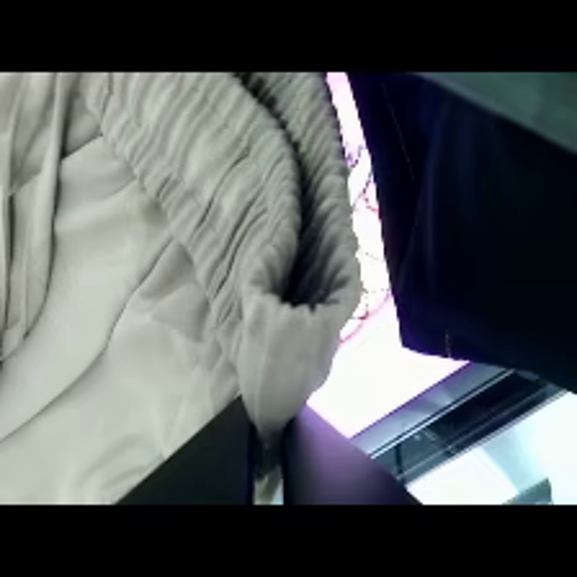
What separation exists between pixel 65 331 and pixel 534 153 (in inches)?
7.90

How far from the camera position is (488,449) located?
25.4 centimetres

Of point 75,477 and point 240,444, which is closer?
point 240,444

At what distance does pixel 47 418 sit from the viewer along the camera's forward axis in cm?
28.2

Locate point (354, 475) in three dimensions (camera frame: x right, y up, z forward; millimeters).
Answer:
(19, -29, 111)

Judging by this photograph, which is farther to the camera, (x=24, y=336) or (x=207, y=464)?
(x=24, y=336)

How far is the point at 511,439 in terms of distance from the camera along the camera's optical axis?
25.1cm

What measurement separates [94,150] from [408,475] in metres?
0.193

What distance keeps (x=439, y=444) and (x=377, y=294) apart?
0.234 feet

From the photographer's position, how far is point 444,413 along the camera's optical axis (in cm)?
26.1

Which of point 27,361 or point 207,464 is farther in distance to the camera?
point 27,361

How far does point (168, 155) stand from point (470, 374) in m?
0.157

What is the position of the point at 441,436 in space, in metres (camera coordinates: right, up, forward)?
(0.084, -0.051, 0.261)

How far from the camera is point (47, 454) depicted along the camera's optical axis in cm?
28.2

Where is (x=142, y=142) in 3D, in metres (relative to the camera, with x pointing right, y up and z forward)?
(-0.038, 0.063, 0.210)

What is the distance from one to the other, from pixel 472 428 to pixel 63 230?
0.643 ft

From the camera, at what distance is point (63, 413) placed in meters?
0.277

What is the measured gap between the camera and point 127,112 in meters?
0.211

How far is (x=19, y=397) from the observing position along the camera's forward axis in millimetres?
280

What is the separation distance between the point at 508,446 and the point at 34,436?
0.216m

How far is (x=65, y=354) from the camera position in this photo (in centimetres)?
26.7
